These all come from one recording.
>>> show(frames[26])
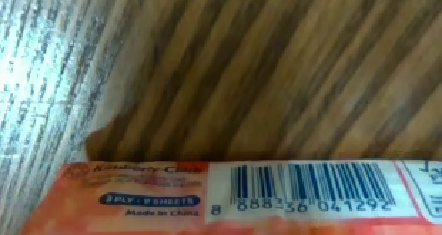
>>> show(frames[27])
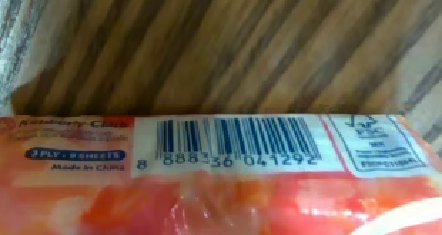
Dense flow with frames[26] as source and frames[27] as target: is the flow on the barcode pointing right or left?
left
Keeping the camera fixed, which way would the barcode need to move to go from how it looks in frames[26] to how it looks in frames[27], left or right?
left
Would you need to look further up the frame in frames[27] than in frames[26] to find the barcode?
yes
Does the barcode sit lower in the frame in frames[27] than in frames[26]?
no
